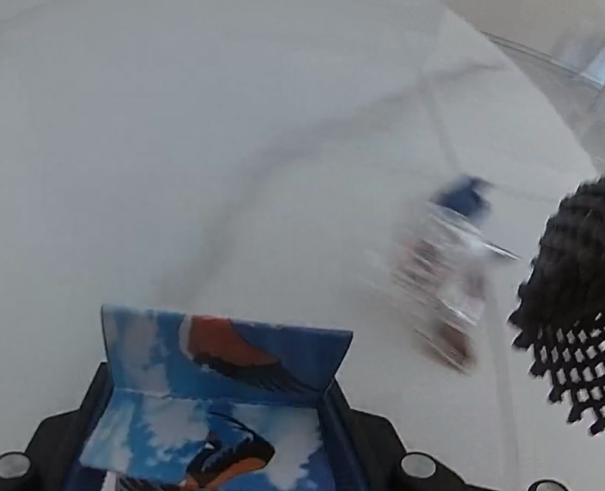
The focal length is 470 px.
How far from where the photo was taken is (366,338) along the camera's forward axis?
0.974ft

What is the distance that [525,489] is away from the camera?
0.863 feet

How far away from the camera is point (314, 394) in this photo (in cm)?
9.6

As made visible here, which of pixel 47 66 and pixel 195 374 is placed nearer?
pixel 195 374

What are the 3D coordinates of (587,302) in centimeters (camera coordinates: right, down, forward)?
(8.3, 1.5, 11.5)

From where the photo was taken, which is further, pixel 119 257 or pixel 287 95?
pixel 287 95

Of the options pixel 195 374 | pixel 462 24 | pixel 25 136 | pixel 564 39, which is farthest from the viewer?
pixel 564 39

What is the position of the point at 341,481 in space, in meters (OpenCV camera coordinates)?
(0.009, 0.045, 0.082)

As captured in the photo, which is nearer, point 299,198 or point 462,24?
point 299,198

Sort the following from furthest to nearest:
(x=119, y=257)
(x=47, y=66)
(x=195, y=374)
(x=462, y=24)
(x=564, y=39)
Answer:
(x=564, y=39) → (x=462, y=24) → (x=47, y=66) → (x=119, y=257) → (x=195, y=374)

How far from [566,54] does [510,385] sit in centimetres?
283.0

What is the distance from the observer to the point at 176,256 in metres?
0.296

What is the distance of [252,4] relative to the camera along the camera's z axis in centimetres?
50.0

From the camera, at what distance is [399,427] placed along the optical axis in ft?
0.882

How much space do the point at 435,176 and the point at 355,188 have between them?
0.084 metres

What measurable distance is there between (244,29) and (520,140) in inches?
12.72

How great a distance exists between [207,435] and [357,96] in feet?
1.309

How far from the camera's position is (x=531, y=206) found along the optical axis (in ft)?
1.352

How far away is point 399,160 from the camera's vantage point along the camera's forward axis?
39.6 cm

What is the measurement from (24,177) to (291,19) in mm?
346

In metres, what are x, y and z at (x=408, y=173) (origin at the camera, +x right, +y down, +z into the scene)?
(0.092, -0.062, 0.390)

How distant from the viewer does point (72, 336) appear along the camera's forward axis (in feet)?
0.820
